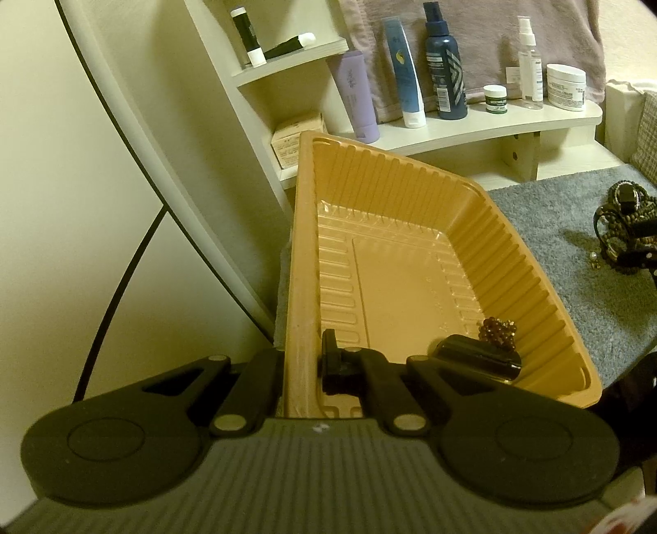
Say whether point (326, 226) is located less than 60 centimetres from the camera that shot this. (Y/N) Y.
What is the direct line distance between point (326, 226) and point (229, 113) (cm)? 23.3 centimetres.
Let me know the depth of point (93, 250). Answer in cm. 25.6 centimetres.
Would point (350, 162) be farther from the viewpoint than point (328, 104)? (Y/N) N.
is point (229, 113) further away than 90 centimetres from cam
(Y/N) N.
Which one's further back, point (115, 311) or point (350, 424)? Point (115, 311).
